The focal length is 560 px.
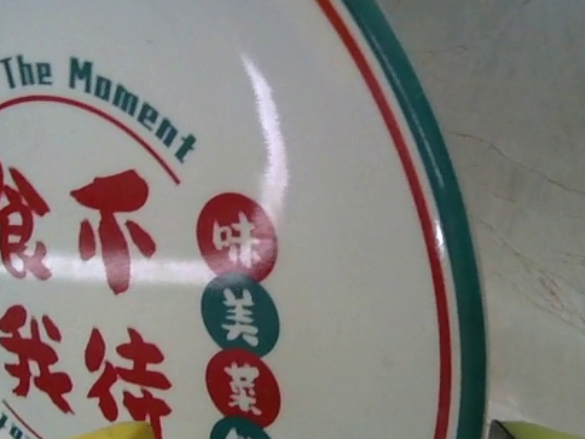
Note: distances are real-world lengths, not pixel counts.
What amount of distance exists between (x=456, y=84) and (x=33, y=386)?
0.523ft

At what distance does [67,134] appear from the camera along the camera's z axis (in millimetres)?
109

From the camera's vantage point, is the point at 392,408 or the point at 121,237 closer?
the point at 392,408

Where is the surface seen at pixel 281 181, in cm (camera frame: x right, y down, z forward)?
(-0.2, -0.6, 8.7)

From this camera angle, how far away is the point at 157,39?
9.2 cm

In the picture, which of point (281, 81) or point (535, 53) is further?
point (535, 53)

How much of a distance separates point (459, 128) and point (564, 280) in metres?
0.06

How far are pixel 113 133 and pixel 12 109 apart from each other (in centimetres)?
2.7

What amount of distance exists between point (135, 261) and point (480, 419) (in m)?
0.07

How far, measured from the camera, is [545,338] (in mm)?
167

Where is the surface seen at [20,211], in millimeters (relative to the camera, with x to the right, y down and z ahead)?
(-58, -2, 121)

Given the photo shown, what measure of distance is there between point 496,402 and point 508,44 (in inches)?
4.60

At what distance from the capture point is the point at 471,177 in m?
0.19

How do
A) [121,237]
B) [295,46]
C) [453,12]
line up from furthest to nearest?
[453,12] > [121,237] > [295,46]

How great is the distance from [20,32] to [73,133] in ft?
0.07

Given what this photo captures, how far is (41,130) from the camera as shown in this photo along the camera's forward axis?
0.11 meters

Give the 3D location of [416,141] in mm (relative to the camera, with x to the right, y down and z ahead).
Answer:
(16, -10, 71)

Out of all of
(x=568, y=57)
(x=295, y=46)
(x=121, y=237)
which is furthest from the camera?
(x=568, y=57)

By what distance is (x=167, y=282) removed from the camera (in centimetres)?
10.6

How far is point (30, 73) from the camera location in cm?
10.9

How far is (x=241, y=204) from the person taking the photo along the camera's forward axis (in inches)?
3.64

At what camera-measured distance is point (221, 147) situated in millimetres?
92

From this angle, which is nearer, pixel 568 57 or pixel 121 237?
pixel 121 237
